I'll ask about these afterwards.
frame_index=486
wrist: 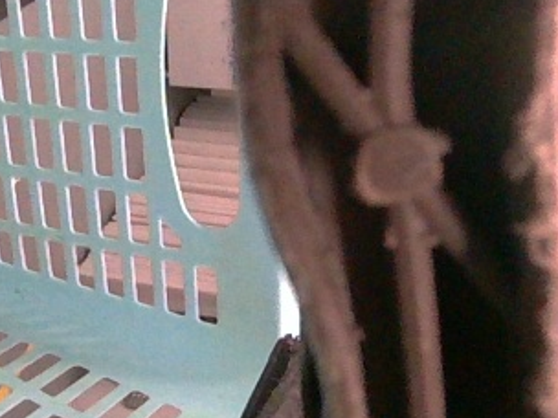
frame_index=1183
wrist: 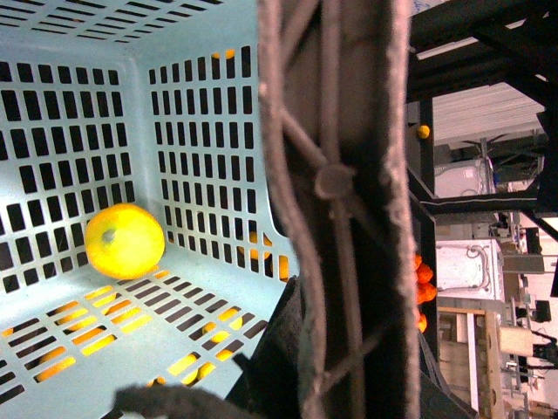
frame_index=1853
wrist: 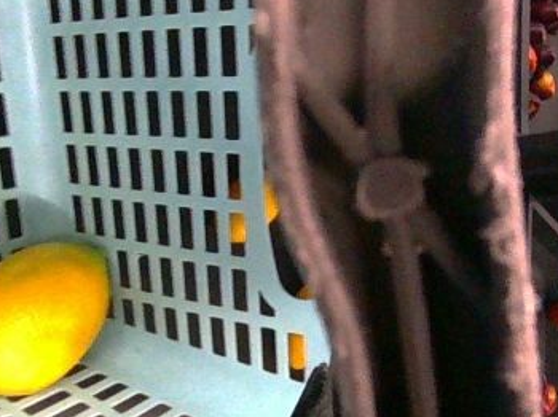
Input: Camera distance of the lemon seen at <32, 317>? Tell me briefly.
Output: 29.4 cm from the camera.
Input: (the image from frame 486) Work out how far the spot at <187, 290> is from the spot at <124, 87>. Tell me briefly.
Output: Just about 8.9 cm.
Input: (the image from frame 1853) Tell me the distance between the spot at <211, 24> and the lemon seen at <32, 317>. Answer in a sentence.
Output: It comes to 15.5 cm.
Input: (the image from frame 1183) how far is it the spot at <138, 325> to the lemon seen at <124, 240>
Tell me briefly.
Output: roughly 7.2 cm
